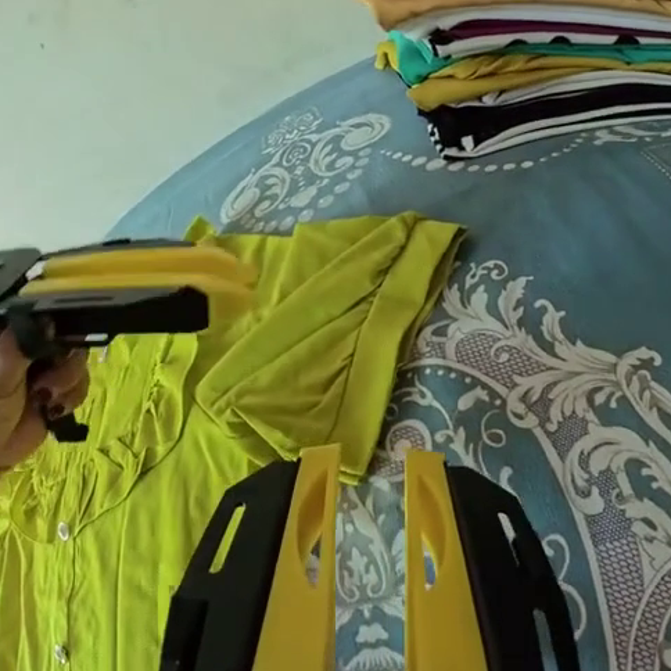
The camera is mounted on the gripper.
is pixel 192,171 closer than 40 cm to the camera
Answer yes or no. no
how far away is pixel 373,584 from the camera in this shot
I need it in cm. 18.8 cm
Let me check the distance from pixel 326,162 to pixel 149,430. I need it in cm. 39.5 cm
What's the distance from my viewpoint to pixel 355,366? I need it in cm. 27.3 cm
How far away does pixel 326,162 sit from the point where this was shot? I need it in cm. 51.9 cm
What depth would a depth sensor at the camera report for pixel 573,142? I need it in cm. 32.7 cm
Is the distance from the camera to pixel 99,222 smaller than the distance from the camera to pixel 149,430? Answer yes or no. no
